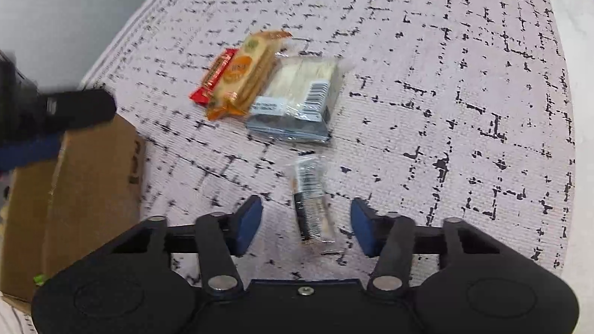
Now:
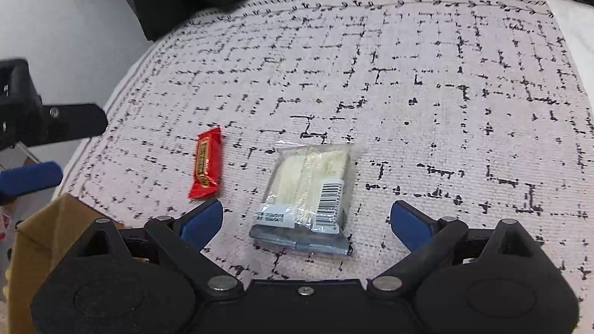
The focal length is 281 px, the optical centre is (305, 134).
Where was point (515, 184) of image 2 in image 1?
[482, 111]
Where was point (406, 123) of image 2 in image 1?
[390, 50]
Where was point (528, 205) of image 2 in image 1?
[492, 131]
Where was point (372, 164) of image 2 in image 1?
[356, 77]
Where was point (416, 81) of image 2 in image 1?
[405, 20]
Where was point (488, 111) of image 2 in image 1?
[465, 51]
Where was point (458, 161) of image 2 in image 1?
[431, 84]
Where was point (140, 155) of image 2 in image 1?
[152, 71]
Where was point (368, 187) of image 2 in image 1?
[351, 94]
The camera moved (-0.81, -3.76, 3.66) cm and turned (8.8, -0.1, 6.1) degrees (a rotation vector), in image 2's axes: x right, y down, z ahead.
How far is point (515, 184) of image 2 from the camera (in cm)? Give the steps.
Same point in image 1: (482, 111)
Lens distortion: too large to triangulate
Estimated depth ≈ 15.0 cm
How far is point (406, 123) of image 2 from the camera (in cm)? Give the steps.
Same point in image 1: (390, 50)
Lens distortion: too large to triangulate
Estimated depth ≈ 20.9 cm
